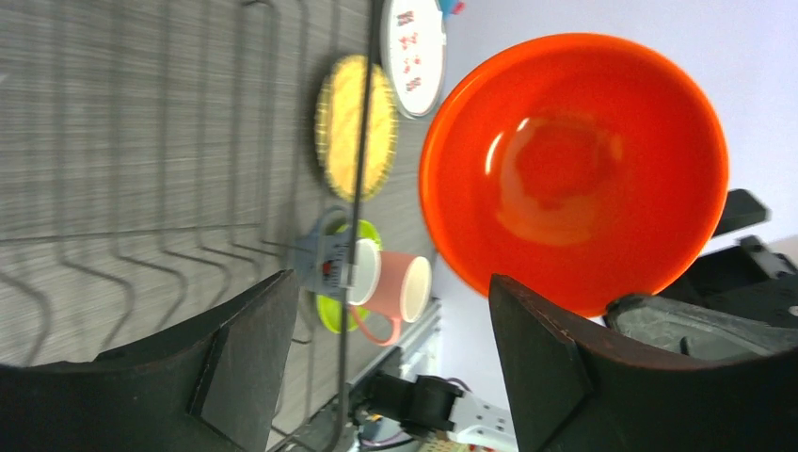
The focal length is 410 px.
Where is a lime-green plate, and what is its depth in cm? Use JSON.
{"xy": [330, 320], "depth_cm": 51.3}
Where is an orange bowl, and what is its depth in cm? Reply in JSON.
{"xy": [574, 169], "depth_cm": 19.0}
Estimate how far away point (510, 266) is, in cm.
18.9
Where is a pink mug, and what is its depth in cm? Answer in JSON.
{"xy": [400, 297], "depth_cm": 47.2}
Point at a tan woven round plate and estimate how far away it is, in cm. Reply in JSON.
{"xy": [339, 105], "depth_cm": 47.1}
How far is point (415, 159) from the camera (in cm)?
71.3
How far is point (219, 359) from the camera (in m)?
0.084
